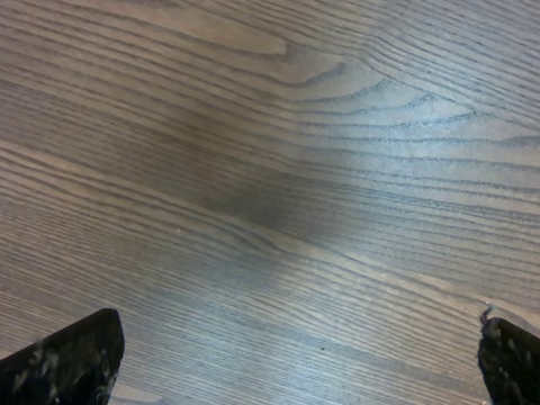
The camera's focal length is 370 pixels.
Need depth of the spot at (451, 37) from the camera. In cm, please. Digits only.
Answer: 22.4
Measure how far the spot at (24, 275) and the spot at (223, 25) are from each other. In cm, please. Digits only.
Answer: 23.3
Find the depth of the spot at (240, 230). In cm, please. Digits only.
Answer: 26.5
please estimate depth for the spot at (133, 88)
In cm, please. Digits only.
Answer: 25.3
From where this photo was taken, how far away is the spot at (201, 227), in cm? Digits only.
Answer: 26.8
Which is further into the scene, the spot at (519, 107) or the spot at (24, 275)?
Answer: spot at (24, 275)
What's the distance to the spot at (223, 25) from the camera position, in cm? Digits only.
Answer: 23.9
What's the straight distance from the spot at (519, 107) over to the spot at (133, 88), in cm? Digits only.
Answer: 25.8
